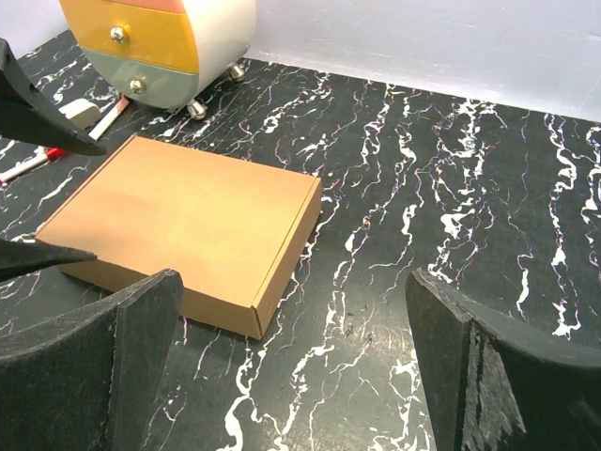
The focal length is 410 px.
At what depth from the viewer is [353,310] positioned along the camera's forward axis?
427 millimetres

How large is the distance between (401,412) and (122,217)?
34.3 cm

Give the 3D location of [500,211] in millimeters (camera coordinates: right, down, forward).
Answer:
(255, -17, 508)

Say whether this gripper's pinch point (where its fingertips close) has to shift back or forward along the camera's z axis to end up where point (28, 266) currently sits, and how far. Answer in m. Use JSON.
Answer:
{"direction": "forward", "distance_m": 0.125}

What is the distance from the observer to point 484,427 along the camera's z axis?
8.4 cm

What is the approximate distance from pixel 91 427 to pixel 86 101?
0.683m

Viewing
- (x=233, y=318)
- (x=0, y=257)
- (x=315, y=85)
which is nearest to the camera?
(x=0, y=257)

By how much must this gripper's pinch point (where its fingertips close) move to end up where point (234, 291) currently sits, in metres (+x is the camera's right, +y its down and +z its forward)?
(-0.057, 0.042, 0.228)

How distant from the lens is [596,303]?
41.8cm

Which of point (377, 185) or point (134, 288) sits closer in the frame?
point (134, 288)

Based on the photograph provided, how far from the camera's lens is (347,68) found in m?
0.737

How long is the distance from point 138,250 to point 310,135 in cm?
31.9

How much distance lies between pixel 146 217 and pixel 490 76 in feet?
1.885

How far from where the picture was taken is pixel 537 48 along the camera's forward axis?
1.975 feet

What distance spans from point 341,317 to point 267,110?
38.8 cm

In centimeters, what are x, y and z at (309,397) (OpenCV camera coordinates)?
(0.8, 15.8, 37.1)

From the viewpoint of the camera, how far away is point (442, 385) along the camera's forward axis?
11.0cm

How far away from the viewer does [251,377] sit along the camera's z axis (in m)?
0.387

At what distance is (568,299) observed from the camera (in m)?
0.424

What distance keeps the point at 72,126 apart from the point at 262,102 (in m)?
0.407

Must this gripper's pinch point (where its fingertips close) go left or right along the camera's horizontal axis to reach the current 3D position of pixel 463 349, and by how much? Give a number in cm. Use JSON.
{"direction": "right", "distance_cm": 4.2}

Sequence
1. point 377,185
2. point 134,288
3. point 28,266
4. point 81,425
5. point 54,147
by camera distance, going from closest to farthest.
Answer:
1. point 81,425
2. point 134,288
3. point 28,266
4. point 54,147
5. point 377,185

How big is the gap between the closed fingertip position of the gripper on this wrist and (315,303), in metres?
0.293

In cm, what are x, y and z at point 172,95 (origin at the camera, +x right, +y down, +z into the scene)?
(-19.1, -19.5, 61.5)

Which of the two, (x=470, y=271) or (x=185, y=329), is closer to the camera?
(x=185, y=329)

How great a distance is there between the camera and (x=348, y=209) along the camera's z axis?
1.706 ft

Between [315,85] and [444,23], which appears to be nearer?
[444,23]
